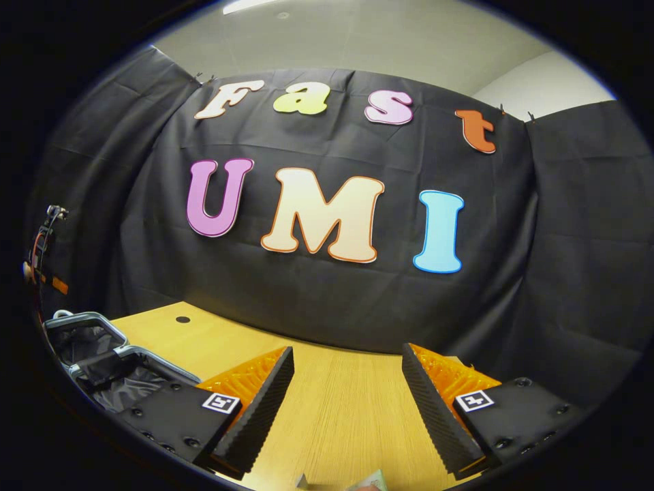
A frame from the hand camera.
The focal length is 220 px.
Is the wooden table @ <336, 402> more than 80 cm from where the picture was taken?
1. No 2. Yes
1
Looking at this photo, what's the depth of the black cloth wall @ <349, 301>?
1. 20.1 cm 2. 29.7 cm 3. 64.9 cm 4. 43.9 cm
3
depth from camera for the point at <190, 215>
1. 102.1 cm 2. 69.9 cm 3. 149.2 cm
2
